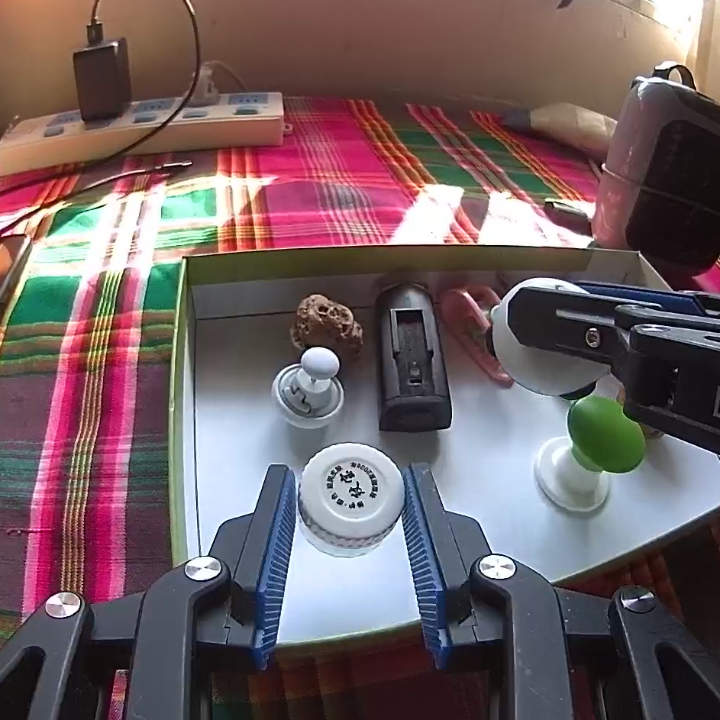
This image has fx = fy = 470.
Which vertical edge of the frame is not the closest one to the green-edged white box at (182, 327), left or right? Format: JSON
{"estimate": "right"}

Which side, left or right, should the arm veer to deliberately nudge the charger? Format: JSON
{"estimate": "left"}

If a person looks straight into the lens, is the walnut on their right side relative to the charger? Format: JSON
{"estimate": "no"}

